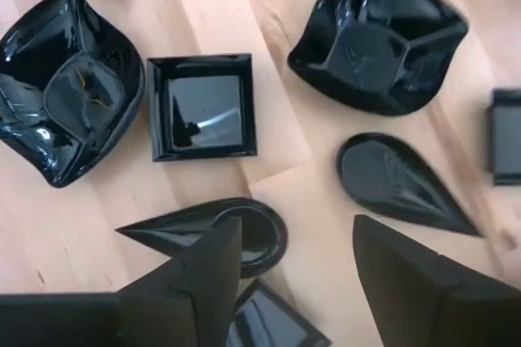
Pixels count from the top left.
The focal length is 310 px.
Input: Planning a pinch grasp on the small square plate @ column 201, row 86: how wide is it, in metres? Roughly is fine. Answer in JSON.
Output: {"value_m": 0.06}
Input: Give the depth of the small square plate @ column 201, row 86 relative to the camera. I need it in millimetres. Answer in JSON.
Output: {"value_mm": 190}
